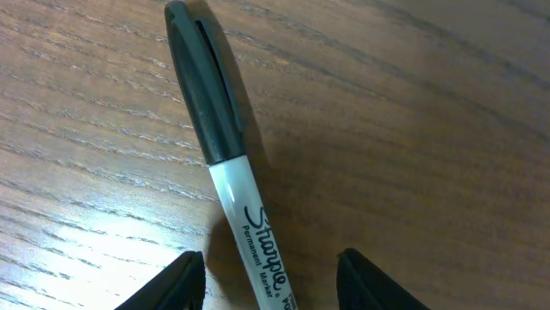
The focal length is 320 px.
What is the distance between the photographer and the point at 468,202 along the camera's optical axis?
106 millimetres

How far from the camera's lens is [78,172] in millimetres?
103

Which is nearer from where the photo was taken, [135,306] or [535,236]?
[135,306]

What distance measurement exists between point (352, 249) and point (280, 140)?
40 millimetres

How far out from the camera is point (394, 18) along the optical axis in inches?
4.11

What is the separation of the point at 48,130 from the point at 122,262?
5.1 centimetres

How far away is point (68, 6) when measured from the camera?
0.335 feet

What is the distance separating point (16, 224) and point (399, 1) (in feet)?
0.49

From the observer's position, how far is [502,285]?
10.7cm

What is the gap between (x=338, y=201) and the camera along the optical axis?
105 millimetres

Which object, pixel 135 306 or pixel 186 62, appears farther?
pixel 186 62

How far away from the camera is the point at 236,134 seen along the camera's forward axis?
9.6cm

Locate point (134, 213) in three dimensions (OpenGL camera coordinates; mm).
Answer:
(-47, -19, -104)

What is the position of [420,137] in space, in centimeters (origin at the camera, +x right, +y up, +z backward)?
(4.8, 0.6, -10.5)

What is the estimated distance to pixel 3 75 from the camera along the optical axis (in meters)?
0.10

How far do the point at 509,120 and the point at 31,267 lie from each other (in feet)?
0.55

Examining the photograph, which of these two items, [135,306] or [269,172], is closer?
[135,306]

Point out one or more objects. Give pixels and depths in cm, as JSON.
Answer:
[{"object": "desk", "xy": [446, 130], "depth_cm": 10.5}, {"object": "black marker", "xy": [220, 144], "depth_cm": 9.4}]
